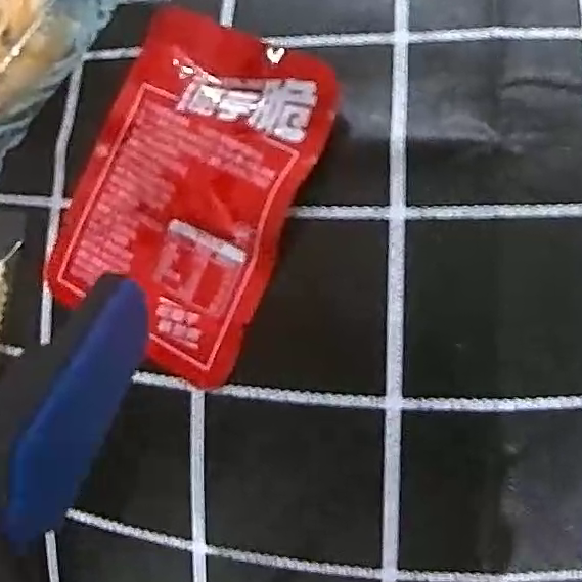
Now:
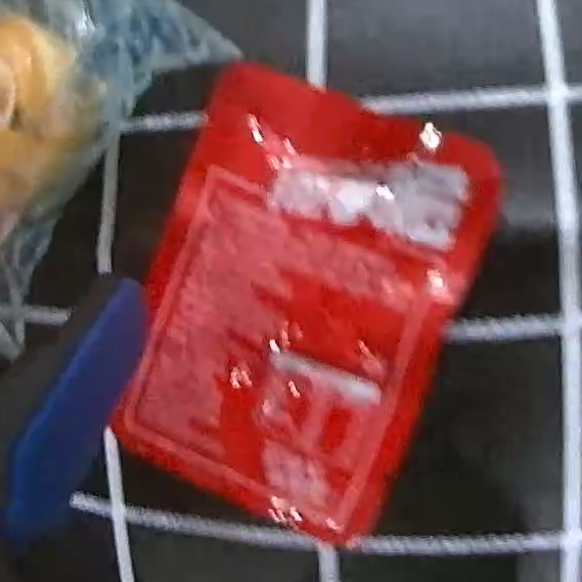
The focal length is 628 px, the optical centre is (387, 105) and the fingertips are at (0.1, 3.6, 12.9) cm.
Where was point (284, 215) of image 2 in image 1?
[187, 116]
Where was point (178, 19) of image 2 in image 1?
out of view
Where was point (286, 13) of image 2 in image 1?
out of view
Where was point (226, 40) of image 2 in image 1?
out of view
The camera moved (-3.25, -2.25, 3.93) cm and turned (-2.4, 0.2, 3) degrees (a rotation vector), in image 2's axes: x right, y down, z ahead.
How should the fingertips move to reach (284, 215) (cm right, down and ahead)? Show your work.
In image 1: (187, 116)
Lens distortion: small
Corrected for the turn = (187, 116) rotated by (2.4, -0.2, -3) degrees = (185, 100)
Shift in y = 100 − 215 = -115 px
Pixels from centre = 100 − 105 = -5 px
Depth = (focal length × move down − pixels from centre × move ahead) / shift = (628 × (-2.25) − (-5) × 3.93) / (-115) = (-1413 − (-19.65)) / (-115) = -1393.35 / (-115) = 12.1 cm
Right of the camera = (x − centre x) × depth / focal length = (284 − 387) × 12.1 / 628 = -2.0 cm
Down from the camera = (y − centre y) × depth / focal length = (215 − 105) × 12.1 / 628 = 2.1 cm
From the fingertips = (right, down, depth) − fingertips = (-2.0, 2.1, 12.1) − (0.1, 3.6, 12.9) = (-2.1, -1.5, -0.8) cm
Is that point where the fingertips would close? maybe
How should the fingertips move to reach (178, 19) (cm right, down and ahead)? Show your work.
In image 1: out of view, so can't triangulate
Estimated depth ≈ 13.8 cm
Right of the camera ≈ -4.8 cm
Down from the camera ≈ -2.0 cm
From the fingertips = (right, down, depth) − fingertips = (-4.8, -2.0, 13.8) − (0.1, 3.6, 12.9) = (-4.9, -5.6, 0.9) cm
Is that point where the fingertips would close? no
